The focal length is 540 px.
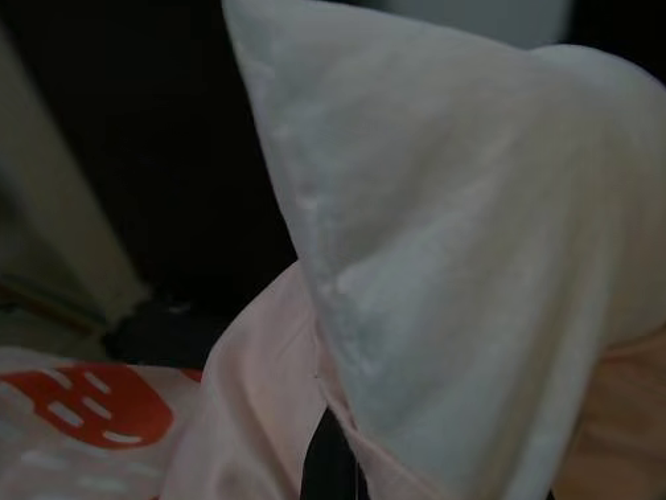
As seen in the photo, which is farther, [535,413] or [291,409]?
[291,409]

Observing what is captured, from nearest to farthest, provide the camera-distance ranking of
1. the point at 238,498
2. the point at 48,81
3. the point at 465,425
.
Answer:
the point at 465,425 < the point at 238,498 < the point at 48,81

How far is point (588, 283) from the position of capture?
0.212 feet

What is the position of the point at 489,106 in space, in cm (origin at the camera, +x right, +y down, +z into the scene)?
(2.0, -1.8, 6.8)

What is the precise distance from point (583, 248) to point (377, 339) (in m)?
0.03

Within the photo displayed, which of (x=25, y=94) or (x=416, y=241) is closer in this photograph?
(x=416, y=241)

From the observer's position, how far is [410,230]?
0.07 m

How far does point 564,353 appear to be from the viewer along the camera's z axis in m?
0.06

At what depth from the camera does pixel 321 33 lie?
0.07m

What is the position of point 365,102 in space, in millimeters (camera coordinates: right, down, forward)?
(4, -18, 66)

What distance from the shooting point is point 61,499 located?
0.574ft

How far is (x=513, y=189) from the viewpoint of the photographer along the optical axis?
0.215ft

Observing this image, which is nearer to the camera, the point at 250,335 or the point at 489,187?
the point at 489,187

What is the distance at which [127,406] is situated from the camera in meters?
0.24

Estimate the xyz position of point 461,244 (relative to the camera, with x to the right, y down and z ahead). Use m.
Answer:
(0.015, -0.001, 0.062)

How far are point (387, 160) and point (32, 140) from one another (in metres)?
1.05

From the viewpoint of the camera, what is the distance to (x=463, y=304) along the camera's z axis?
0.201ft

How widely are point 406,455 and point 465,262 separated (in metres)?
0.02

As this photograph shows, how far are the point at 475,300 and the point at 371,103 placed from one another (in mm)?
27

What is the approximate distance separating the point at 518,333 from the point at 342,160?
30 millimetres

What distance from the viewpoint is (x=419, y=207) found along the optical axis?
65 mm

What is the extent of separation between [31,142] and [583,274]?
3.489ft

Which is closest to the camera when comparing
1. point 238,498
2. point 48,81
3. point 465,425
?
point 465,425
